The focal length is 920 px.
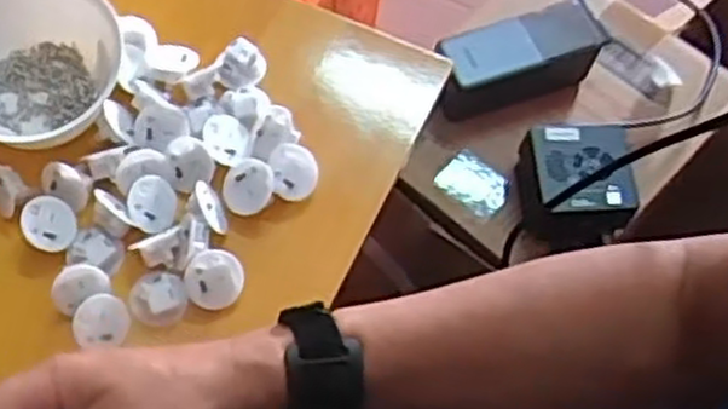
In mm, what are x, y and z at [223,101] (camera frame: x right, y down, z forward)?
(-88, -65, 576)

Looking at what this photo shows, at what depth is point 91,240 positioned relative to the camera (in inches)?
20.47

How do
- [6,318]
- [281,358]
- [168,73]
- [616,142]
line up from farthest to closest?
[616,142] > [168,73] > [6,318] > [281,358]

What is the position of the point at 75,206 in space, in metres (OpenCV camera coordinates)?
(-0.171, 0.001, 0.531)

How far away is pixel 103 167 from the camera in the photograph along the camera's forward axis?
535mm

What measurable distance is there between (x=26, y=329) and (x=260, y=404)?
6.68 inches

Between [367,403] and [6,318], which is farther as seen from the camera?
[6,318]

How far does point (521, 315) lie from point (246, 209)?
0.580 feet

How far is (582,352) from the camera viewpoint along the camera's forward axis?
44.5 cm

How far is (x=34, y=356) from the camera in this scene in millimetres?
508

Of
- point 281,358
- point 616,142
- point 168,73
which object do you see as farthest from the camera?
point 616,142

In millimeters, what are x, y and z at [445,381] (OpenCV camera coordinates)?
(38, 84, 446)

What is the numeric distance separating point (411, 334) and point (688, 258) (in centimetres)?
13.1

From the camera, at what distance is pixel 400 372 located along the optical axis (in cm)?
44.2

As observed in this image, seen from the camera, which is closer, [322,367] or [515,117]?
[322,367]

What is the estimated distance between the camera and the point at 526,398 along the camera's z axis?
0.450m

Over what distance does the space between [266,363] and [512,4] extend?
1.790ft

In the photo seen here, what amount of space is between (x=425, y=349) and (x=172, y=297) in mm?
152

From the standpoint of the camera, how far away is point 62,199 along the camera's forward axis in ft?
1.747

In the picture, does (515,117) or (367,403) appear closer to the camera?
(367,403)

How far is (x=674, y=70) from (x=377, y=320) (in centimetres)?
47.5

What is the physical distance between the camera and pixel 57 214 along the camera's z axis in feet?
1.713

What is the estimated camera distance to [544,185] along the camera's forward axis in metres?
0.730
